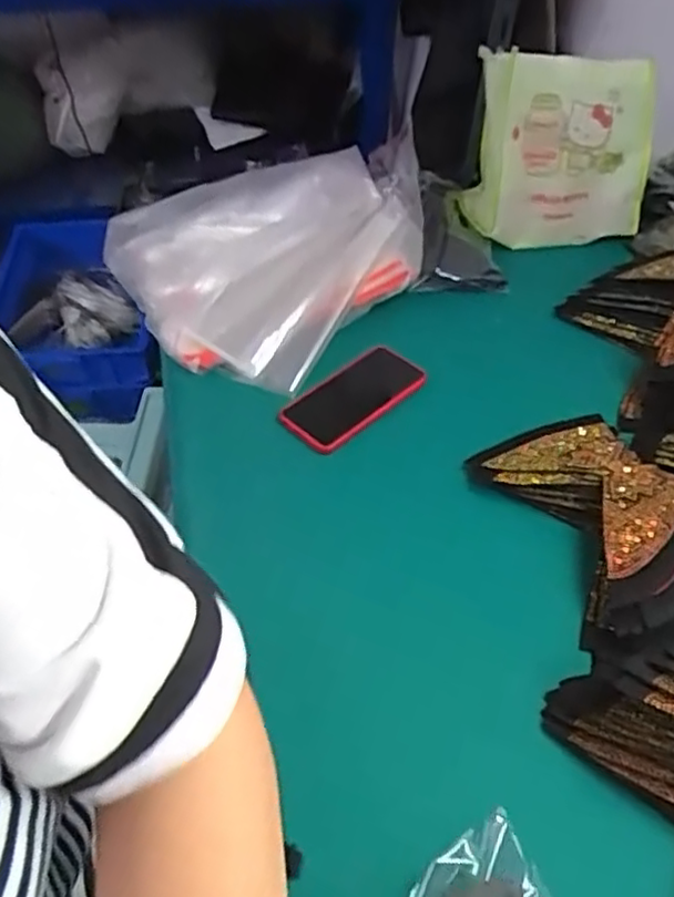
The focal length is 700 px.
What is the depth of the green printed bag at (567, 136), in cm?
97.3
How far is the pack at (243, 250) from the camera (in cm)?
91.6
